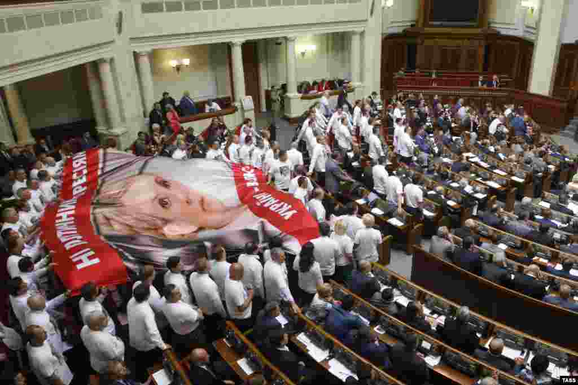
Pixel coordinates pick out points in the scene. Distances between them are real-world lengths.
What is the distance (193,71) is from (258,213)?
39.1 feet

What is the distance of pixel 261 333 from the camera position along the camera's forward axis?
5.28 metres

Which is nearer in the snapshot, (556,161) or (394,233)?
(394,233)

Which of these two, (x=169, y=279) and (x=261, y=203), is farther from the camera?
(x=261, y=203)

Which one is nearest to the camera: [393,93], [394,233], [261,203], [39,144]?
[261,203]

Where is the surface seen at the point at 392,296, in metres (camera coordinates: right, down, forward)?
(1.34, 1.34, 6.14)

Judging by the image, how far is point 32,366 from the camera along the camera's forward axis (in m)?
4.82

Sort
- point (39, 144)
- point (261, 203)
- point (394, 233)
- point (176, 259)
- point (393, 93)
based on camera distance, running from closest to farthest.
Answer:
point (176, 259), point (261, 203), point (394, 233), point (39, 144), point (393, 93)

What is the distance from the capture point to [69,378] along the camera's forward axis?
5.19 m

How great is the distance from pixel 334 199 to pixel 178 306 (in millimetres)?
4731

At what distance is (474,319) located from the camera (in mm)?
5949

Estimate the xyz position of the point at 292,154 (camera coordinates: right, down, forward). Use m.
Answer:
(0.08, -0.81, 10.06)

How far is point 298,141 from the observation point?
11820mm

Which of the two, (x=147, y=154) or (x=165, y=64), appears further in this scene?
(x=165, y=64)

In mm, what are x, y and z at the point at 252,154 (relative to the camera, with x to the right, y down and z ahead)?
(-815, -840, 10438)

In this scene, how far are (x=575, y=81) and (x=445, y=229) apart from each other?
43.2 ft

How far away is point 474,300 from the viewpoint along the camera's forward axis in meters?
7.11

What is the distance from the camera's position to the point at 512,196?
34.4ft

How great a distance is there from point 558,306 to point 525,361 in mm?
1203

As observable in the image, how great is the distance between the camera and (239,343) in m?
5.40

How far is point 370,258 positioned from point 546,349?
2629mm

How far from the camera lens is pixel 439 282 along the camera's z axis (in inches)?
295

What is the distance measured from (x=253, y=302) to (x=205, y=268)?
108 cm
